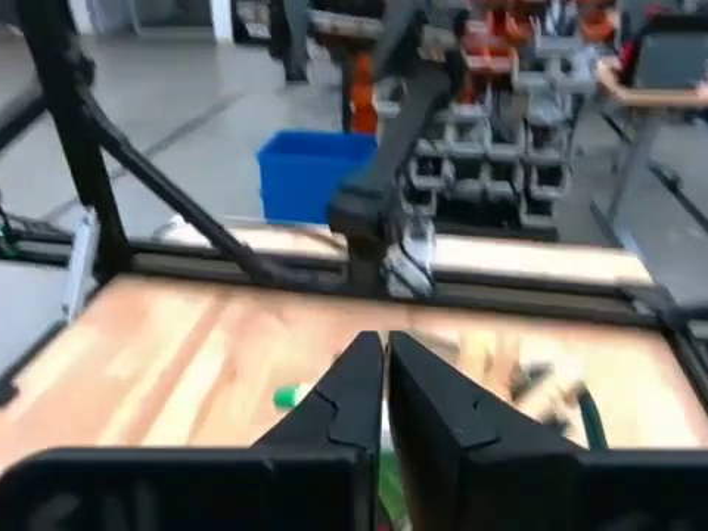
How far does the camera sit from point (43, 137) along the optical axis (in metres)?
3.62

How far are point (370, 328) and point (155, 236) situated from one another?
1.279 ft

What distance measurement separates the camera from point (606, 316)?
586 mm

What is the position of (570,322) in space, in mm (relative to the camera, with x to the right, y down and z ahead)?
(266, 70, 598)

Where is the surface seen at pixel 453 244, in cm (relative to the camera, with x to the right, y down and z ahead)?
(15.3, -3.3, 74.7)

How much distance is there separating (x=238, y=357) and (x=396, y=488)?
0.939 feet

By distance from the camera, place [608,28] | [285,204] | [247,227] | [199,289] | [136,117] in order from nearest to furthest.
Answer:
[199,289] → [247,227] → [608,28] → [285,204] → [136,117]

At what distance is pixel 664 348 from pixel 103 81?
5.80 m

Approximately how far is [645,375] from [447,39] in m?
0.41

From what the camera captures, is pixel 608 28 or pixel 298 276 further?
pixel 608 28

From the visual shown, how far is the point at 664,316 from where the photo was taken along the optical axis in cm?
56.9

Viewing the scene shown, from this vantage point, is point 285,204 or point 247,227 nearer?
point 247,227

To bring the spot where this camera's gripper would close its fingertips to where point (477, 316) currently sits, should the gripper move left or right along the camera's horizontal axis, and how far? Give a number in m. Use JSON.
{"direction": "right", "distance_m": 0.149}

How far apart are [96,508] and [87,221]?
26.49 inches

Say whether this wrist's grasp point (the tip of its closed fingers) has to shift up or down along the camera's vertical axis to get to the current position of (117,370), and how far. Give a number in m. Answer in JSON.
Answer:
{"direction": "down", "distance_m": 0.100}

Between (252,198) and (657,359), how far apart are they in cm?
238.0

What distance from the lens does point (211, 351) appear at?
55.0cm

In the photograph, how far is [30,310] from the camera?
1.90 meters

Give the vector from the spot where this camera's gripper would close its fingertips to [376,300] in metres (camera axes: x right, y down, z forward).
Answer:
(0.024, 0.027, 0.524)

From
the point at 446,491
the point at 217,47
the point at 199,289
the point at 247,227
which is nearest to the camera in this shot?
the point at 446,491

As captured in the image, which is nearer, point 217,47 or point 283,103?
point 283,103

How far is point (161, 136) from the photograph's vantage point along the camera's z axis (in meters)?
3.60

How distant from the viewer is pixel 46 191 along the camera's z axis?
2.85 m

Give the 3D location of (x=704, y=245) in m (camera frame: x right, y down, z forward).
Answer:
(1.732, -0.099, 2.416)

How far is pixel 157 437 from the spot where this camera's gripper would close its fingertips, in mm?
421

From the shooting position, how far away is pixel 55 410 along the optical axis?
47.5cm

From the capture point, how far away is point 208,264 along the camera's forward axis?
675 millimetres
